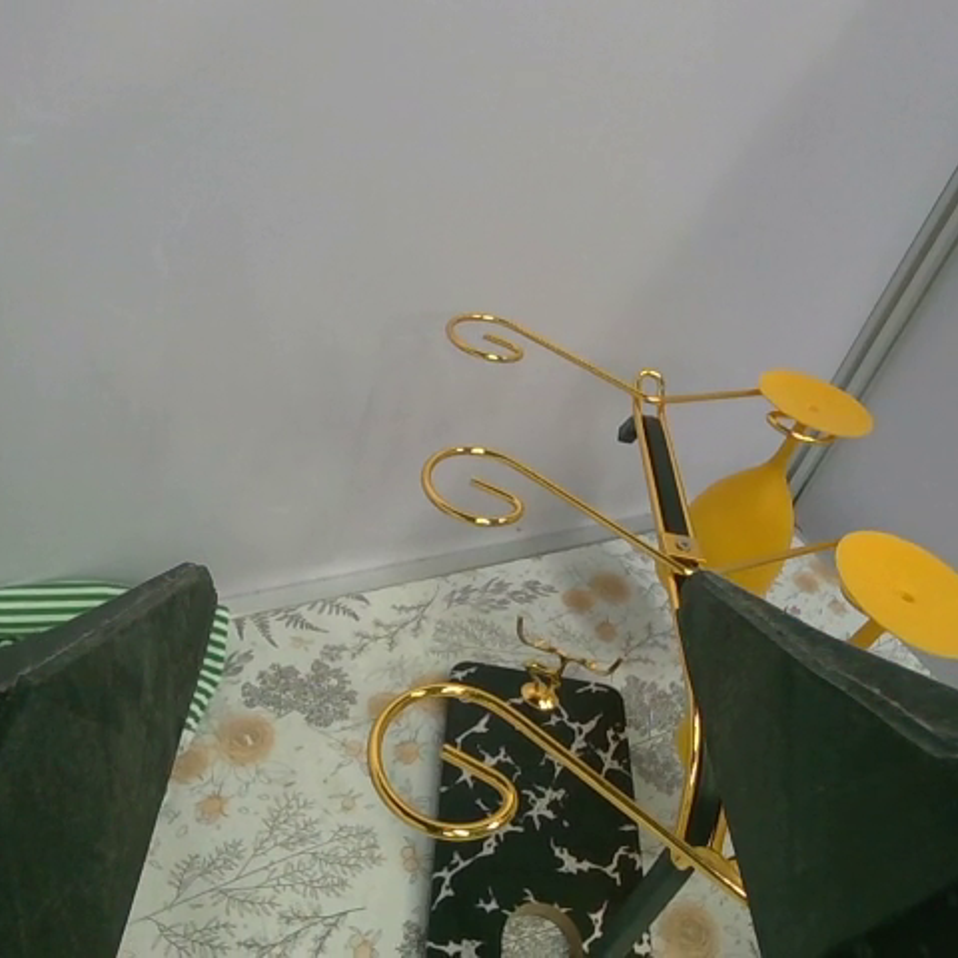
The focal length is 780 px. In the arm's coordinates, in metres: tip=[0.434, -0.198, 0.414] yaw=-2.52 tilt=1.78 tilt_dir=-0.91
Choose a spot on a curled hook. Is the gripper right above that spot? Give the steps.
Curled hook: at (687, 857)
Spot straight below the gripper: below the picture
Error right in the picture ≈ 0.114 m
Error up in the picture ≈ 0.024 m
Picture right, in the arm's axes = (cos(yaw), sin(yaw)) = (cos(-2.52), sin(-2.52)) = (-0.813, -0.582)
Picture up, in the arm's axes = (-sin(yaw), cos(yaw)) = (0.582, -0.813)
Move = error right * picture right + error up * picture up = 0.114 * (-0.813, -0.582) + 0.024 * (0.582, -0.813) = (-0.079, -0.086) m
New position = tip + move = (0.434, -0.198) + (-0.079, -0.086) = (0.355, -0.284) m
Distance to move = sqrt((-0.079)^2 + (-0.086)^2) = 0.117 m
Lined up (within 0.02 m)? 0.117 >= 0.02, so no
